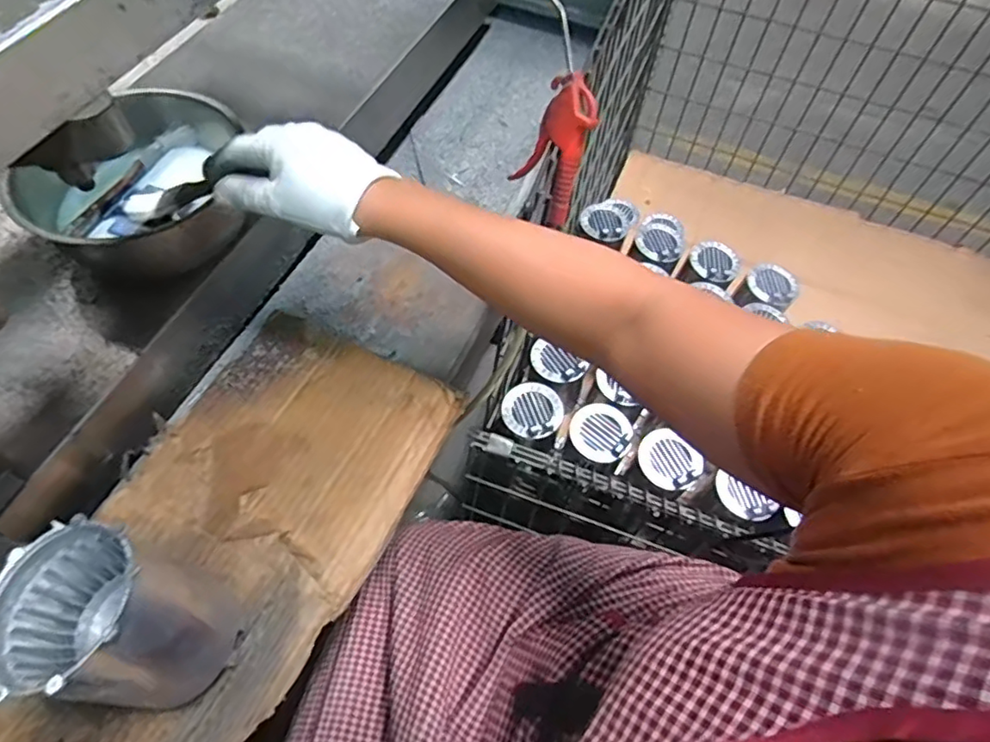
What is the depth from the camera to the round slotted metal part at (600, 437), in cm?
84.5
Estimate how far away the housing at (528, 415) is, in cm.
86.5
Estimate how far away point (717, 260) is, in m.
1.01
